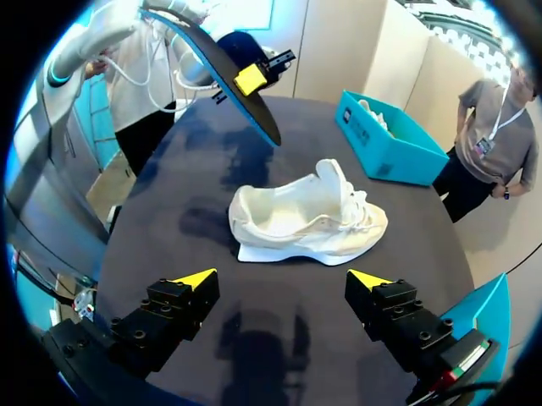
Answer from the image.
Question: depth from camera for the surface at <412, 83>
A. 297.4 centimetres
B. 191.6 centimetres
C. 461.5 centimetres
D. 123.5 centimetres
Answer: D

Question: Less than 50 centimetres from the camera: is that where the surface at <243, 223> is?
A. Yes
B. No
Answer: A

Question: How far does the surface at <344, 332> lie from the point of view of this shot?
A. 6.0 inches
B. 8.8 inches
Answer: B

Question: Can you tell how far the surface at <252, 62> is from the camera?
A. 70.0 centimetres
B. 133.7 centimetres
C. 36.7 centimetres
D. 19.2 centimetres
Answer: D

